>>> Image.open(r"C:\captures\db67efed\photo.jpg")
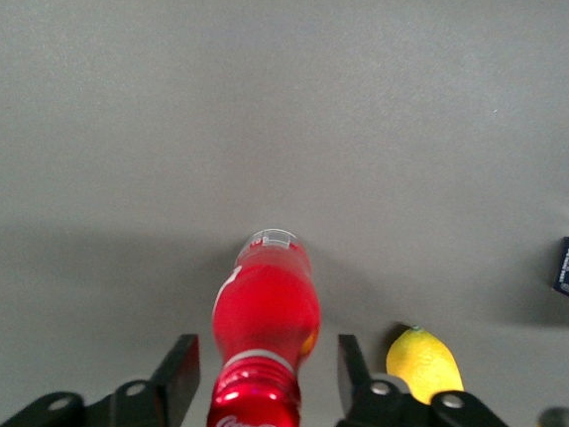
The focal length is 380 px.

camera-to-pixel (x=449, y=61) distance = 26.9 centimeters
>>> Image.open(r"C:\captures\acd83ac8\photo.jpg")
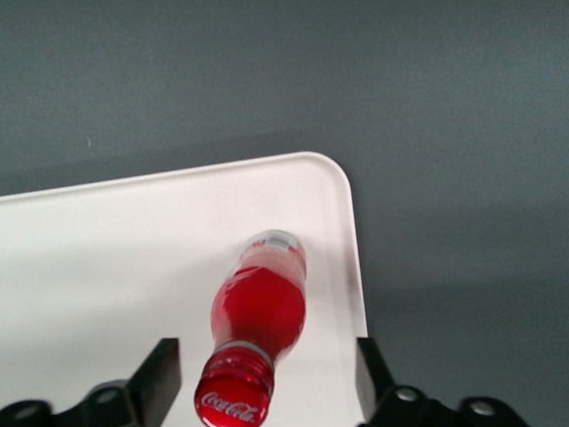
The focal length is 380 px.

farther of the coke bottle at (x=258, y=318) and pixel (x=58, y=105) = pixel (x=58, y=105)
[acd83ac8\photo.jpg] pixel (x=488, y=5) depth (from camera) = 27.7 centimeters
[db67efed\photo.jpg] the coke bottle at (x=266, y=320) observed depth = 14.8 centimeters
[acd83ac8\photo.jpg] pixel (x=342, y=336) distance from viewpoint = 31.6 centimeters
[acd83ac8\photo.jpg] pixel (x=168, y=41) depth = 28.7 centimeters
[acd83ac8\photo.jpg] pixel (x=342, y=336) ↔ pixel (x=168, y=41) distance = 27.0 centimeters
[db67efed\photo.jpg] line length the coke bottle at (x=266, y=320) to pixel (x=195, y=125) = 17.2 centimeters
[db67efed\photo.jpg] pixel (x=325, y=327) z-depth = 29.4 centimeters
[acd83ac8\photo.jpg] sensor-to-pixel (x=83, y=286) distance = 31.7 centimeters
